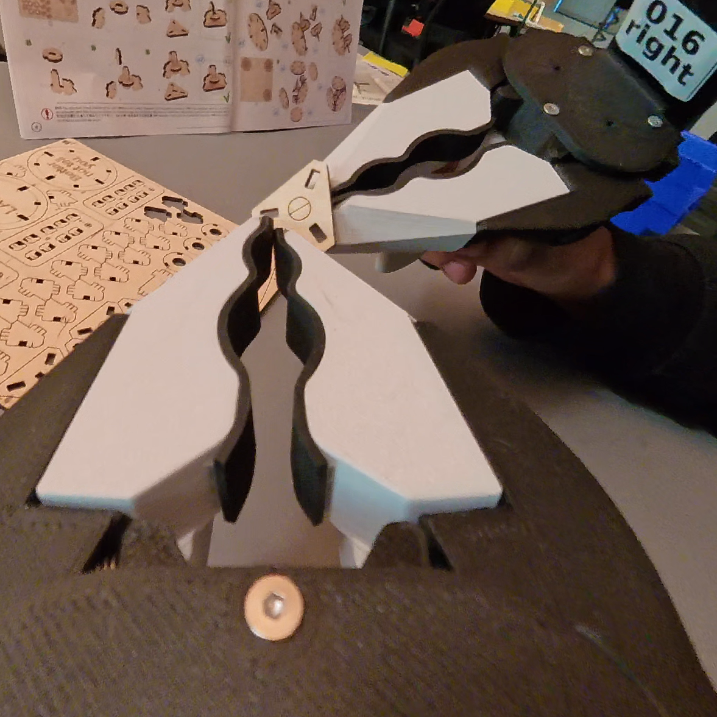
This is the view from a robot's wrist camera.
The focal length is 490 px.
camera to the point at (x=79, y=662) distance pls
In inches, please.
1.9 inches

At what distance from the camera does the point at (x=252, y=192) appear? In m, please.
0.346 metres

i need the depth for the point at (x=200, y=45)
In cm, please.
34.3 centimetres

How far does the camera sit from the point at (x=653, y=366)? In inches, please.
12.8 inches

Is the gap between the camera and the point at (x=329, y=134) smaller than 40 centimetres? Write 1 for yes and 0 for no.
0

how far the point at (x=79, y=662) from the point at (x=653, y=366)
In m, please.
0.339 metres

